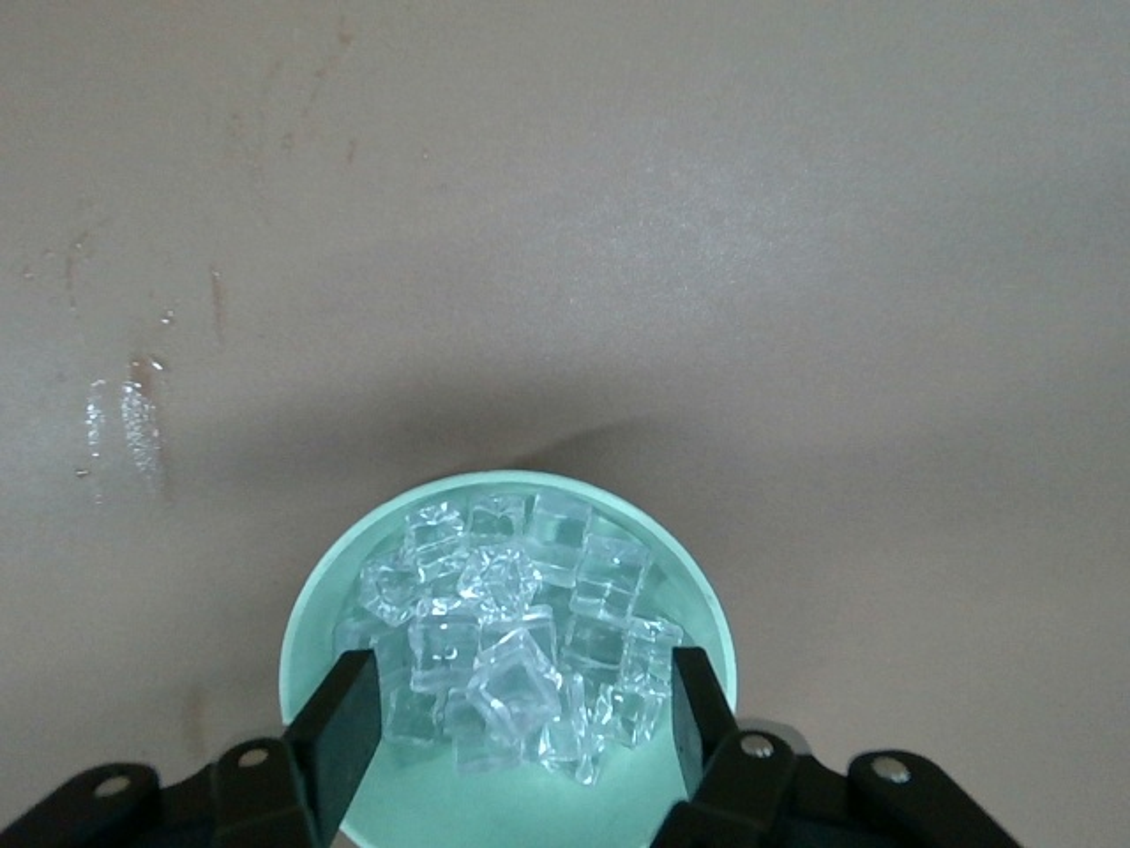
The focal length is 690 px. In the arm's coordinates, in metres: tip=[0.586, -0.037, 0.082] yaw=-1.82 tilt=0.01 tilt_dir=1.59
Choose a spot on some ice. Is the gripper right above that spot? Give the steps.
Ice: at (512, 643)
Spot straight below the gripper: (535, 587)
Error right in the image ≈ -0.008 m
Error up in the image ≈ -0.021 m
Image right, in the arm's axes = (cos(yaw), sin(yaw)) = (cos(-1.82), sin(-1.82)) = (-0.247, -0.969)
Image up, in the arm's axes = (-sin(yaw), cos(yaw)) = (0.969, -0.247)
Move = error right × image right + error up × image up = -0.008 × (-0.247, -0.969) + (-0.021) × (0.969, -0.247) = (-0.018, 0.013) m
Target = tip + move = (0.586, -0.037) + (-0.018, 0.013) = (0.568, -0.024) m
Length of the move = √((-0.018)² + 0.013²) = 0.022 m
Lined up (within 0.02 m)? 0.022 ≥ 0.02, so no
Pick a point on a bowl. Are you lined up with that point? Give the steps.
Bowl: at (698, 599)
Spot straight below the gripper: (535, 587)
Error right in the image ≈ 0.050 m
Error up in the image ≈ 0.002 m
Image right, in the arm's axes = (cos(yaw), sin(yaw)) = (cos(-1.82), sin(-1.82)) = (-0.247, -0.969)
Image up, in the arm's axes = (-sin(yaw), cos(yaw)) = (0.969, -0.247)
Move = error right × image right + error up × image up = 0.050 × (-0.247, -0.969) + 0.002 × (0.969, -0.247) = (-0.010, -0.049) m
Target = tip + move = (0.586, -0.037) + (-0.010, -0.049) = (0.576, -0.086) m
Length of the move = √((-0.010)² + (-0.049)²) = 0.050 m
Lined up (within 0.02 m)? 0.050 ≥ 0.02, so no
